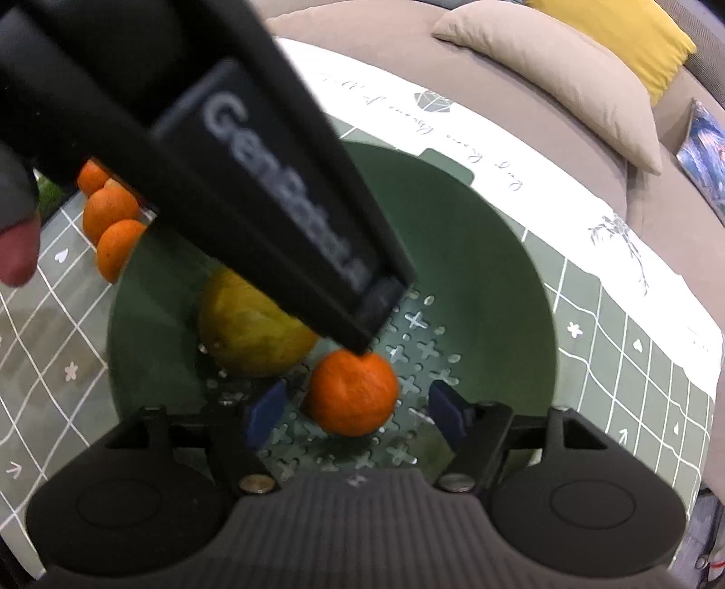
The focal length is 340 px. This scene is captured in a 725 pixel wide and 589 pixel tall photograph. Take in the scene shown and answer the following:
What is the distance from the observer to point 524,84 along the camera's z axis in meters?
0.413

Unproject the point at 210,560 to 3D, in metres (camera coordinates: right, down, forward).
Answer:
(-0.021, 0.037, 0.035)

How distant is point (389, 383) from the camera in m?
0.140

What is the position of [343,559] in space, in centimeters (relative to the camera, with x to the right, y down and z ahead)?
(-0.2, 3.5, 3.7)

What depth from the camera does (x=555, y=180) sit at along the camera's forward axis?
0.325 metres

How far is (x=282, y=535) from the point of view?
41 millimetres

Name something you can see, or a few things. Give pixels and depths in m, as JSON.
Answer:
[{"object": "small orange", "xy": [352, 393], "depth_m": 0.135}, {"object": "yellow-green citrus", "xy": [247, 333], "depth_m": 0.144}]

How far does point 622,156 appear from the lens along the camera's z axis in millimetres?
415

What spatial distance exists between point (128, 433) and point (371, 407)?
0.095 metres

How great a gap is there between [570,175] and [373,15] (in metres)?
0.483

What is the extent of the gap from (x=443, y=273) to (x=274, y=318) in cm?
10.9

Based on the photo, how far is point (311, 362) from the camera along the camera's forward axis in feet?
0.647

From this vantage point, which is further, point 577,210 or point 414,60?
point 414,60

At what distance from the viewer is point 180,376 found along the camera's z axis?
0.505ft

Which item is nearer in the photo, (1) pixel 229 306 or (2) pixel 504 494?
(2) pixel 504 494

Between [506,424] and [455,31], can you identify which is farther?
[455,31]

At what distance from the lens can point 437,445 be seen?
17.2 centimetres

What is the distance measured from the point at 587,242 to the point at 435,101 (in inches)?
9.46
